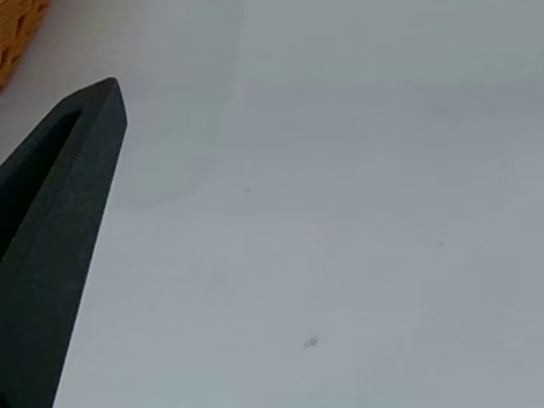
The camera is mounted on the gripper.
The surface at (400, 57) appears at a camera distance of 14 inches.
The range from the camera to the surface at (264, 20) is 15 inches.
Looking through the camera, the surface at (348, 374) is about 10 inches away.
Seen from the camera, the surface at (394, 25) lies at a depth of 14 inches.
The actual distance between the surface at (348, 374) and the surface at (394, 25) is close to 7 inches.
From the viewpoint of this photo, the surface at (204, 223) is 12 inches away.
